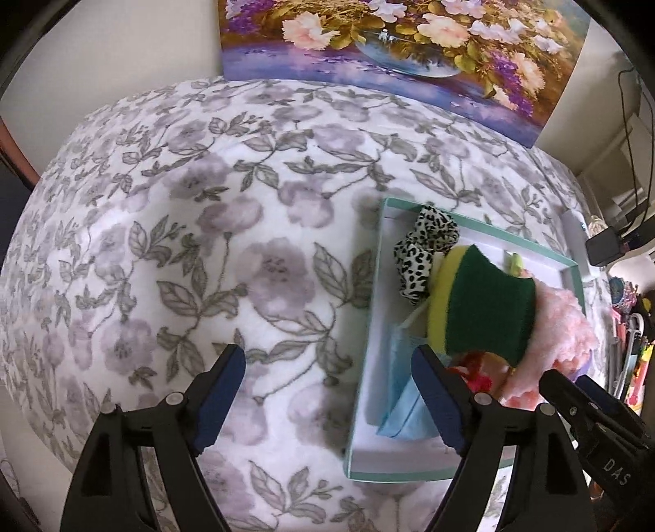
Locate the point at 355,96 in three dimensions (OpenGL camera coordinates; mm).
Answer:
(44, 283, -307)

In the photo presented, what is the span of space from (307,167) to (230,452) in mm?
286

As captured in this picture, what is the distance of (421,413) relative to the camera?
15.5cm

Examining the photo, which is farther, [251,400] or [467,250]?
[251,400]

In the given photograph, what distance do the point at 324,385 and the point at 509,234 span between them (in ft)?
0.771

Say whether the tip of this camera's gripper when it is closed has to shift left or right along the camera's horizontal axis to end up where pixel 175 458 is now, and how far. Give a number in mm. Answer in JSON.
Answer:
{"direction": "left", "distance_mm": 40}

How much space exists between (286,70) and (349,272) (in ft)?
1.194

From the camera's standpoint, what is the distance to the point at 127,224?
0.723ft

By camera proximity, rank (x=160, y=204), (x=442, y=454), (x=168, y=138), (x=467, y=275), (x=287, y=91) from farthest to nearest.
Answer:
(x=287, y=91) → (x=168, y=138) → (x=160, y=204) → (x=442, y=454) → (x=467, y=275)

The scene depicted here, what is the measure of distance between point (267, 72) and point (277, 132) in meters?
0.197

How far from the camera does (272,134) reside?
24.9cm

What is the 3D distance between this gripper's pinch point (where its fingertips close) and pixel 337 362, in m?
0.069

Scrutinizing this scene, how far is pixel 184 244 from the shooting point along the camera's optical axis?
8.53 inches

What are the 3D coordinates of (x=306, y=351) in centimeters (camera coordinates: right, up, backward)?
(-1.6, -5.6, -19.4)

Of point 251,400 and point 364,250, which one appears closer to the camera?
point 251,400

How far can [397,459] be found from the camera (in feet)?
0.542

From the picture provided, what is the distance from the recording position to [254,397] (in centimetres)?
17.9

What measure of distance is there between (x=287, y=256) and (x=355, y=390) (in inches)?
4.98

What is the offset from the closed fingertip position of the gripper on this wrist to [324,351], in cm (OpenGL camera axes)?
(-0.2, -2.1, -6.4)

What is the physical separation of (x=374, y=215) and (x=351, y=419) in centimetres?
18.5

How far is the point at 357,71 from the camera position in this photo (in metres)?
0.295

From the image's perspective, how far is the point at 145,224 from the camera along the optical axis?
8.73 inches

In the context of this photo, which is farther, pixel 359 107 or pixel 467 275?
pixel 359 107

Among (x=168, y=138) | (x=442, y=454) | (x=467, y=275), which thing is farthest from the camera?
(x=168, y=138)

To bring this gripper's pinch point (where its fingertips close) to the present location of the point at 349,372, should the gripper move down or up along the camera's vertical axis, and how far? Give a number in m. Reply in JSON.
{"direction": "down", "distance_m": 0.037}

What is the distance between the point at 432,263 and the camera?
17.0 centimetres

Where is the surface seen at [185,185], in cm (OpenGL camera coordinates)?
(-16.0, 10.8, -23.7)
